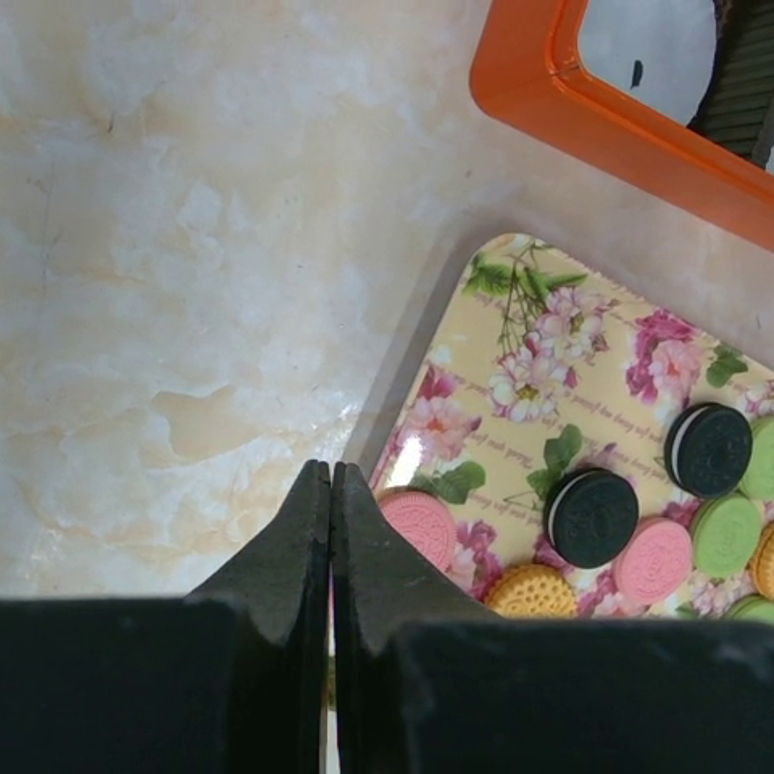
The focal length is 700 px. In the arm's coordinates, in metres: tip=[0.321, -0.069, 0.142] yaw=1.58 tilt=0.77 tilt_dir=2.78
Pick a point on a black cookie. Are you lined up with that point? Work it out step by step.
Black cookie: pixel (594, 503)
Going straight down, the gripper lands at: (221, 386)
Gap right in the picture ≈ 0.164 m
Gap up in the picture ≈ -0.059 m
Picture right, in the arm's axes = (cos(yaw), sin(yaw)) = (cos(1.58), sin(1.58)) = (-0.009, 1.000)
Picture up, in the arm's axes = (-sin(yaw), cos(yaw)) = (-1.000, -0.009)
Move = gap right × picture right + gap up × picture up = 0.164 × (-0.009, 1.000) + (-0.059) × (-1.000, -0.009) = (0.058, 0.165) m
Target = tip + move = (0.321, -0.069) + (0.058, 0.165) = (0.379, 0.096) m
Distance to move = √(0.058² + 0.165²) = 0.175 m
Lined up (within 0.02 m)? 0.175 ≥ 0.02, so no
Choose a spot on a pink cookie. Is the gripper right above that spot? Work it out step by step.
Pink cookie: pixel (650, 568)
Going straight down, the gripper lands at: (221, 386)
Gap right in the picture ≈ 0.208 m
Gap up in the picture ≈ -0.099 m
Picture right, in the arm's axes = (cos(yaw), sin(yaw)) = (cos(1.58), sin(1.58)) = (-0.009, 1.000)
Picture up, in the arm's axes = (-sin(yaw), cos(yaw)) = (-1.000, -0.009)
Move = gap right × picture right + gap up × picture up = 0.208 × (-0.009, 1.000) + (-0.099) × (-1.000, -0.009) = (0.097, 0.209) m
Target = tip + move = (0.321, -0.069) + (0.097, 0.209) = (0.418, 0.140) m
Distance to move = √(0.097² + 0.209²) = 0.230 m
Lined up (within 0.02 m)? 0.230 ≥ 0.02, so no
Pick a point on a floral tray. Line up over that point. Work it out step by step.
Floral tray: pixel (565, 371)
Going straight down, the gripper lands at: (221, 386)
Gap right in the picture ≈ 0.154 m
Gap up in the picture ≈ 0.001 m
Picture right, in the arm's axes = (cos(yaw), sin(yaw)) = (cos(1.58), sin(1.58)) = (-0.009, 1.000)
Picture up, in the arm's axes = (-sin(yaw), cos(yaw)) = (-1.000, -0.009)
Move = gap right × picture right + gap up × picture up = 0.154 × (-0.009, 1.000) + 0.001 × (-1.000, -0.009) = (-0.002, 0.154) m
Target = tip + move = (0.321, -0.069) + (-0.002, 0.154) = (0.319, 0.085) m
Distance to move = √((-0.002)² + 0.154²) = 0.154 m
Lined up already (within 0.02 m)? 0.154 ≥ 0.02, so no
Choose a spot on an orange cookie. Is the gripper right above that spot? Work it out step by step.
Orange cookie: pixel (532, 592)
Going straight down, the gripper lands at: (221, 386)
Gap right in the picture ≈ 0.138 m
Gap up in the picture ≈ -0.099 m
Picture right, in the arm's axes = (cos(yaw), sin(yaw)) = (cos(1.58), sin(1.58)) = (-0.009, 1.000)
Picture up, in the arm's axes = (-sin(yaw), cos(yaw)) = (-1.000, -0.009)
Move = gap right × picture right + gap up × picture up = 0.138 × (-0.009, 1.000) + (-0.099) × (-1.000, -0.009) = (0.098, 0.139) m
Target = tip + move = (0.321, -0.069) + (0.098, 0.139) = (0.419, 0.070) m
Distance to move = √(0.098² + 0.139²) = 0.170 m
Lined up (within 0.02 m)? 0.170 ≥ 0.02, so no
